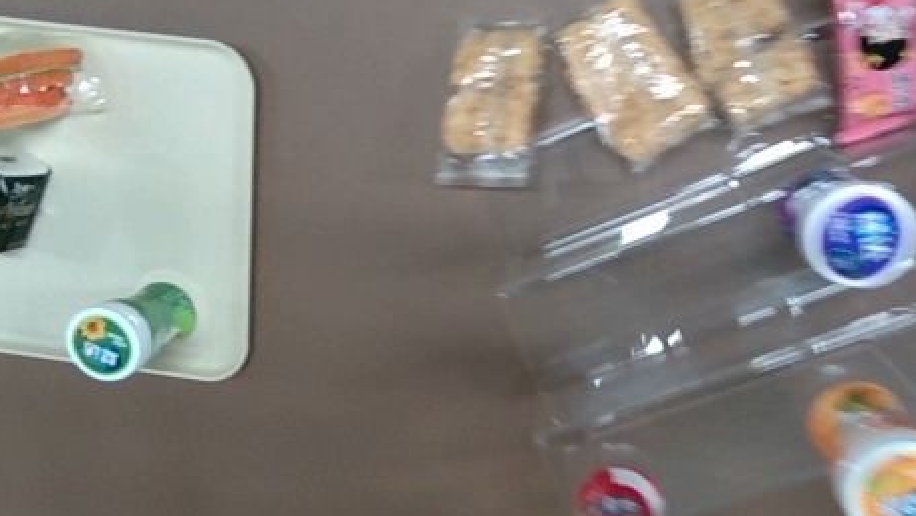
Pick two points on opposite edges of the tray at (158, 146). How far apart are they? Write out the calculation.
True span ≈ 26.9 cm
Opposite edges: (50, 356), (88, 28)
Apparent span = √((88 − 50)² + (356 − 28)²) = 330 px
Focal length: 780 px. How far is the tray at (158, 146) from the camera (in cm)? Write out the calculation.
Distance = focal length × true span / apparent span = 780 × 26.9 / 330 = 63.6 cm
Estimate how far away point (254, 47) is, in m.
0.57
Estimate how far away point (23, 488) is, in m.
0.67
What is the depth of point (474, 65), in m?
0.53
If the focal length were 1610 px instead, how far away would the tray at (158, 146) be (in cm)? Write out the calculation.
Distance = focal length × true span / apparent span = 1610 × 26.9 / 330 = 131.2 cm
